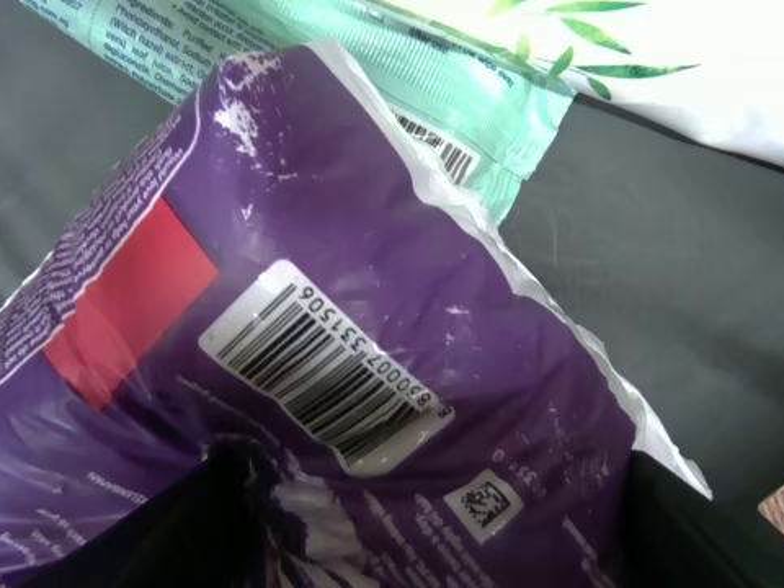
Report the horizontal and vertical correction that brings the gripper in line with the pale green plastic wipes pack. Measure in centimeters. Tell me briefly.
1.3 cm to the right and 5.7 cm up, then it's aligned.
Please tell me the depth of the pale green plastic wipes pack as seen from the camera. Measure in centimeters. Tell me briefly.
The pale green plastic wipes pack sits about 12.5 cm away.
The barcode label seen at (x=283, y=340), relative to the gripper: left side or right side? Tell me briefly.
Left, judging by the image.
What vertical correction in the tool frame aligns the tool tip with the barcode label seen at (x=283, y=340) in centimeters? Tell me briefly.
It's 3.8 cm up.
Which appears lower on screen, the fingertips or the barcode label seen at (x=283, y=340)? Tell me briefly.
The fingertips are lower in the picture.
